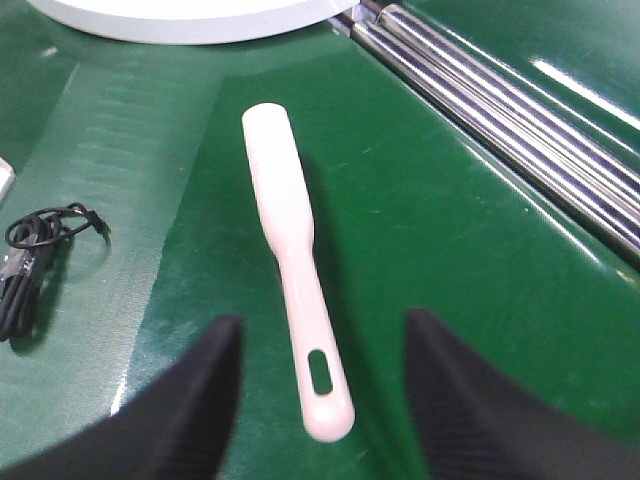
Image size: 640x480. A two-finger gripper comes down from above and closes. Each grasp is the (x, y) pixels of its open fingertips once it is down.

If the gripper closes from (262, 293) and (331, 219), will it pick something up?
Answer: Yes

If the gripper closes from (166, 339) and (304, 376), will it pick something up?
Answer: No

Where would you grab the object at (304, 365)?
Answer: [[255, 265], [329, 251]]

